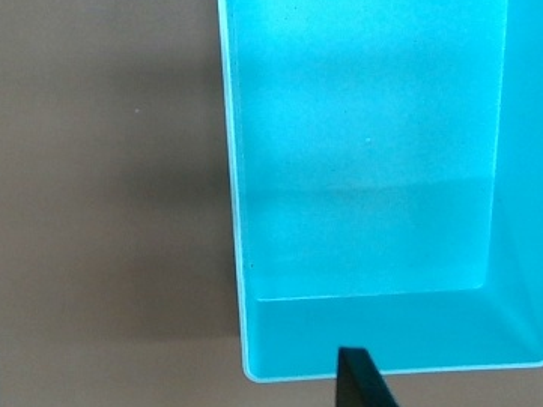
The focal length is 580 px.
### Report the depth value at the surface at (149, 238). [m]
It's roughly 0.523 meters from the lens.

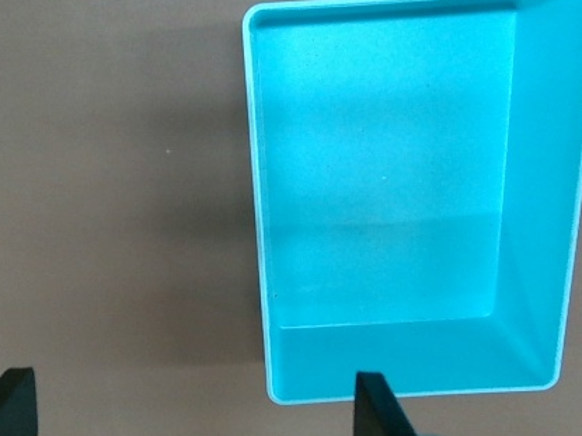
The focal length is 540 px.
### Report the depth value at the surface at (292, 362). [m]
It's roughly 0.514 meters from the lens.

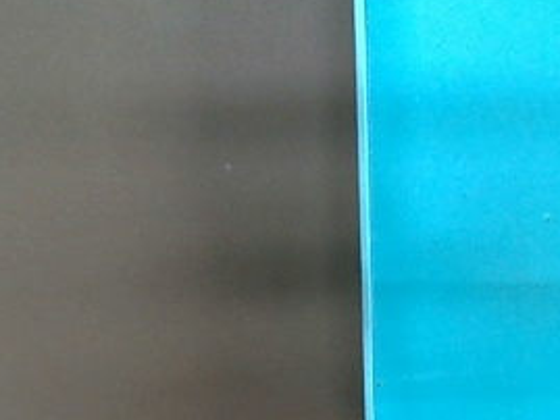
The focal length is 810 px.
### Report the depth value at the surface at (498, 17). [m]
It's roughly 0.461 meters from the lens.

